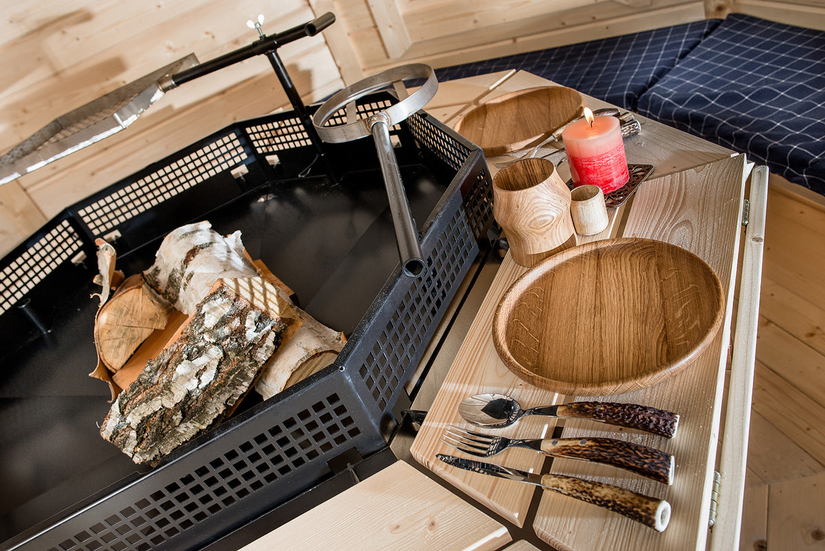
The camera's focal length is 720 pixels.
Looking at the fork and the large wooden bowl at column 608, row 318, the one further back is the large wooden bowl.
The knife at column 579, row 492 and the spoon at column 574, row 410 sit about 80 millimetres from each other.
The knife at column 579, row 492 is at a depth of 624 millimetres.
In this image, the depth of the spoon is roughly 675 millimetres.
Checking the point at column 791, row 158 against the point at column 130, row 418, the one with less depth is the point at column 130, row 418.
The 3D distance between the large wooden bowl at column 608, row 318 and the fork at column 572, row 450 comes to 190 millimetres.
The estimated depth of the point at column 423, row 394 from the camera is 833 millimetres.
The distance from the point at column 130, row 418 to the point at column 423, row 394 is 358 millimetres.
